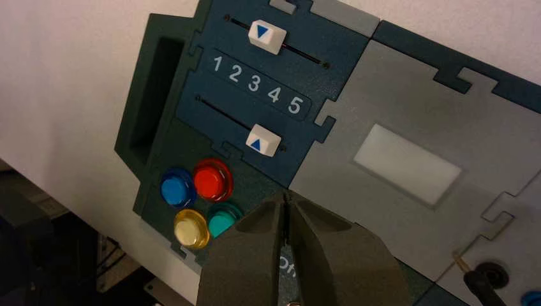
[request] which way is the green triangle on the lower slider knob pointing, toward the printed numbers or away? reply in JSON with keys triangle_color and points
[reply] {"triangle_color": "blue, not green", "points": "toward the printed numbers"}
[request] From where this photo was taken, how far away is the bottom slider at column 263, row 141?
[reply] 16.3 cm
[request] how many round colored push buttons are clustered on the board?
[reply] There are four round push buttons in the cluster.
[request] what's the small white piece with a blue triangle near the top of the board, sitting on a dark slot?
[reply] It's a slider knob that moves along the slot.
